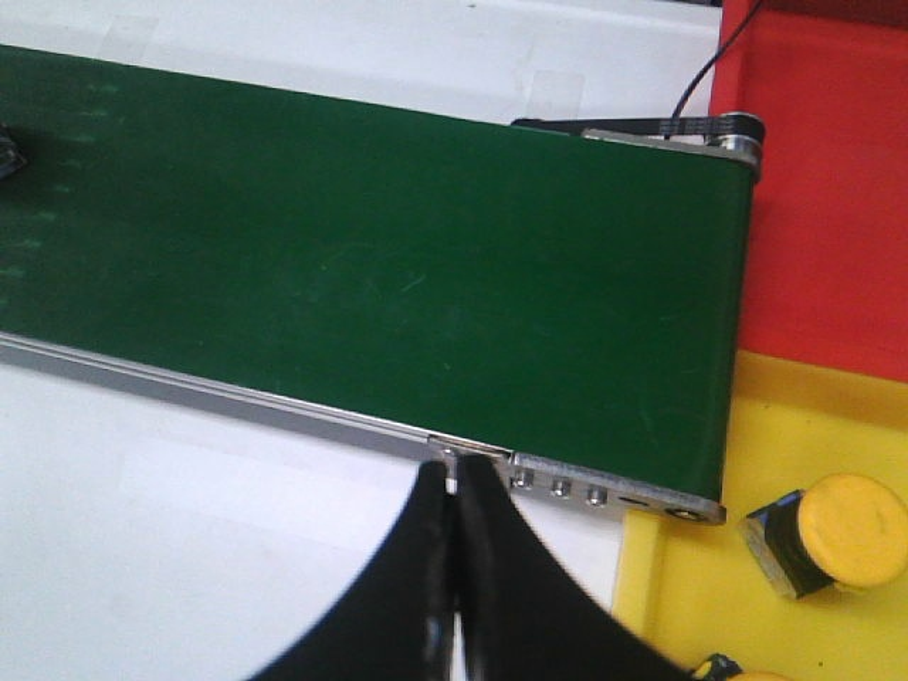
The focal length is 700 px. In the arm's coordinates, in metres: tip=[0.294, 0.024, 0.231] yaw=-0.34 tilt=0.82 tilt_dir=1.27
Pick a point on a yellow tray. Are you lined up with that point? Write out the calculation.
Yellow tray: pixel (681, 598)
Going straight down, the gripper lands at: (486, 597)
Error right in the image ≈ 0.083 m
Error up in the image ≈ 0.004 m
Image right, in the arm's axes = (cos(yaw), sin(yaw)) = (cos(-0.34), sin(-0.34)) = (0.943, -0.333)
Image up, in the arm's axes = (-sin(yaw), cos(yaw)) = (0.333, 0.943)
Move = error right × image right + error up × image up = 0.083 × (0.943, -0.333) + 0.004 × (0.333, 0.943) = (0.080, -0.024) m
New position = tip + move = (0.294, 0.024) + (0.080, -0.024) = (0.374, 0.000) m
Distance to move = √(0.080² + (-0.024)²) = 0.084 m
Lined up (within 0.02 m)? 0.084 ≥ 0.02, so no
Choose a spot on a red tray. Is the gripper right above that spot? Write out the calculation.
Red tray: pixel (837, 186)
Going straight down, the gripper lands at: (486, 597)
Error right in the image ≈ 0.195 m
Error up in the image ≈ 0.207 m
Image right, in the arm's axes = (cos(yaw), sin(yaw)) = (cos(-0.34), sin(-0.34)) = (0.943, -0.333)
Image up, in the arm's axes = (-sin(yaw), cos(yaw)) = (0.333, 0.943)
Move = error right × image right + error up × image up = 0.195 × (0.943, -0.333) + 0.207 × (0.333, 0.943) = (0.253, 0.130) m
New position = tip + move = (0.294, 0.024) + (0.253, 0.130) = (0.547, 0.154) m
Distance to move = √(0.253² + 0.130²) = 0.284 m
Lined up (within 0.02 m)? 0.284 ≥ 0.02, so no
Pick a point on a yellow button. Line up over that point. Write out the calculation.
Yellow button: pixel (837, 532)
Going straight down, the gripper lands at: (486, 597)
Error right in the image ≈ 0.121 m
Error up in the image ≈ 0.017 m
Image right, in the arm's axes = (cos(yaw), sin(yaw)) = (cos(-0.34), sin(-0.34)) = (0.943, -0.333)
Image up, in the arm's axes = (-sin(yaw), cos(yaw)) = (0.333, 0.943)
Move = error right × image right + error up × image up = 0.121 × (0.943, -0.333) + 0.017 × (0.333, 0.943) = (0.120, -0.024) m
New position = tip + move = (0.294, 0.024) + (0.120, -0.024) = (0.414, 0.000) m
Distance to move = √(0.120² + (-0.024)²) = 0.122 m
Lined up to begin with (within 0.02 m)? 0.122 ≥ 0.02, so no
